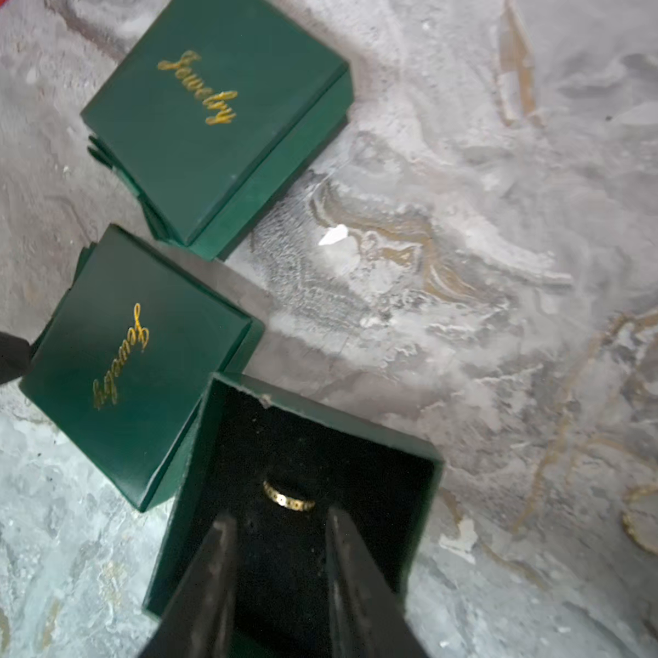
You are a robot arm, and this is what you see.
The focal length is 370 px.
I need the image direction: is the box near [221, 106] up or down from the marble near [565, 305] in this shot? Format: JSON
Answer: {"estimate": "up"}
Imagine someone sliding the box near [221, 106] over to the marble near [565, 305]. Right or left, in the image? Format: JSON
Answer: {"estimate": "right"}
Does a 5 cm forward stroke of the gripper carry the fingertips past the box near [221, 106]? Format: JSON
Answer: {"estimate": false}
